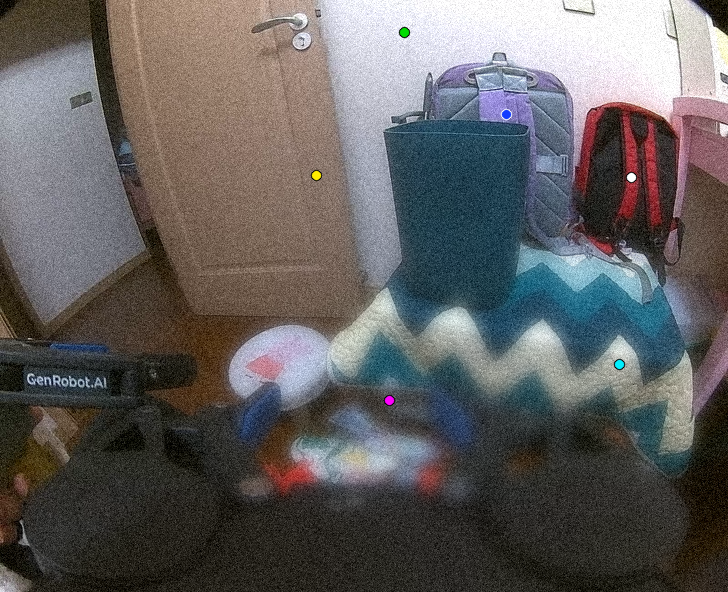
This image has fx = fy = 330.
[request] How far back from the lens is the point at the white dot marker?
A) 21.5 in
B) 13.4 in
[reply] A) 21.5 in
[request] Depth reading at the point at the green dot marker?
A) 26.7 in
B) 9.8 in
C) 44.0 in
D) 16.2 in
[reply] A) 26.7 in
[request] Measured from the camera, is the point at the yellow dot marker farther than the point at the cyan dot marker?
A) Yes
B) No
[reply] A) Yes
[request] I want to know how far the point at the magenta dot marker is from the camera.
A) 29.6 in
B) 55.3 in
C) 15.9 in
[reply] A) 29.6 in
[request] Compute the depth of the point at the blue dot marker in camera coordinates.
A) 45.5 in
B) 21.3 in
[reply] B) 21.3 in
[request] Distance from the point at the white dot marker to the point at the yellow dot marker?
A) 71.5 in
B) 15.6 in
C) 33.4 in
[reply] C) 33.4 in
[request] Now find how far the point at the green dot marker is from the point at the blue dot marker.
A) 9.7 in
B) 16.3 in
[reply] B) 16.3 in
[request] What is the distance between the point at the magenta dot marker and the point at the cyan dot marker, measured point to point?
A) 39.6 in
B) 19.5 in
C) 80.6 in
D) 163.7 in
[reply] B) 19.5 in
